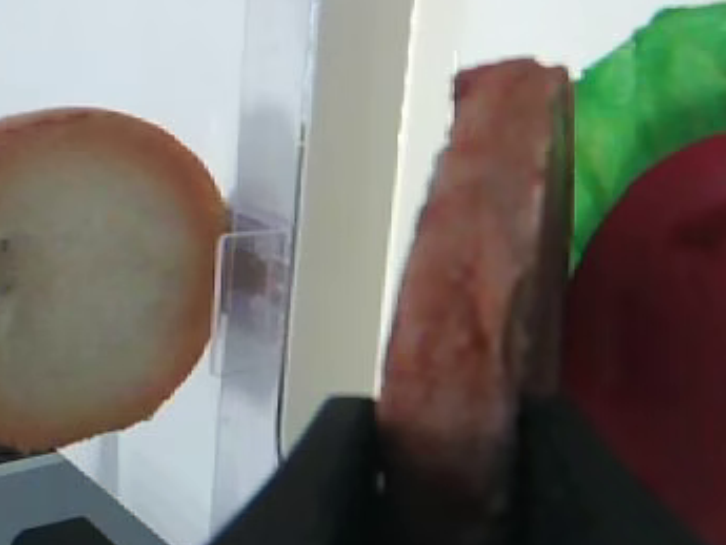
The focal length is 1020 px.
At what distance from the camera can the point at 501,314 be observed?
4.15 inches

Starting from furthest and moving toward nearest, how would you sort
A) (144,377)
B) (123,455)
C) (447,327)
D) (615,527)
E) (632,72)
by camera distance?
(123,455) → (144,377) → (632,72) → (447,327) → (615,527)

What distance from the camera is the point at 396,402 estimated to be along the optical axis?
10.9 centimetres

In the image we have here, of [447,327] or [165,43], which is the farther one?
[165,43]

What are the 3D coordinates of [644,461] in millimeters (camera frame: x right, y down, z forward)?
(49, 33, 176)

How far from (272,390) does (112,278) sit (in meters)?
0.055

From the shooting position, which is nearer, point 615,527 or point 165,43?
point 615,527

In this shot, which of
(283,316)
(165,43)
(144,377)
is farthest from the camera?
(165,43)

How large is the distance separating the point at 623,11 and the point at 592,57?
0.039 feet

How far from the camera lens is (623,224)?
0.174 metres

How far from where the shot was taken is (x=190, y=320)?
304mm

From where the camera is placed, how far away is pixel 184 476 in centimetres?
36.3

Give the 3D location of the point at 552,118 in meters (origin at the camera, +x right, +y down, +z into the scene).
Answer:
(0.022, -0.018, 0.120)

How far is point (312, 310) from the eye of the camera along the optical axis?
263 millimetres

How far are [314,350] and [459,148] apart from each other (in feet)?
0.505

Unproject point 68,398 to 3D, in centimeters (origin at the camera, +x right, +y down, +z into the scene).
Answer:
(-7.9, 3.4, 28.6)

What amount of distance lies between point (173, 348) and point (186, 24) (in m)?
0.109

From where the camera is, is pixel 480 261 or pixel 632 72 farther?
pixel 632 72

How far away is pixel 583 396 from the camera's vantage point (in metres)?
0.183

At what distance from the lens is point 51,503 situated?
92.6 cm

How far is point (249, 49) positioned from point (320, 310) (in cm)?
6.8

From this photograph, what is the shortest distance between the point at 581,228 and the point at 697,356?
35 millimetres

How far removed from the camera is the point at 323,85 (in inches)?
9.76
